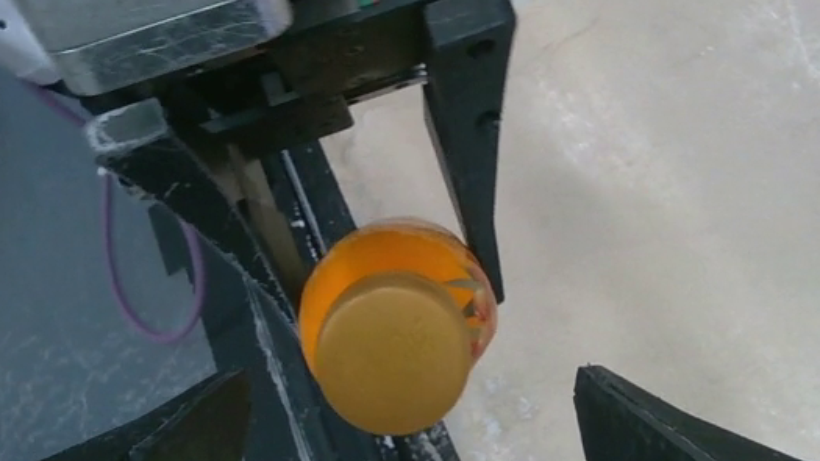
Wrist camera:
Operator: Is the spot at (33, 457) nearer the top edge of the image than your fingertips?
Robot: No.
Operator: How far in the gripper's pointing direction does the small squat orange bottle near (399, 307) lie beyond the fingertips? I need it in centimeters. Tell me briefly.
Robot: About 2.5 centimeters.
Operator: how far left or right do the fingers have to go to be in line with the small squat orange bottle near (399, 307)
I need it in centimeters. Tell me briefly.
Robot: Maybe 0.3 centimeters left.
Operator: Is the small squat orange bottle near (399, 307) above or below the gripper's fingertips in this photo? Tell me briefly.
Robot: In the photo, the small squat orange bottle near (399, 307) is above the gripper's fingertips.
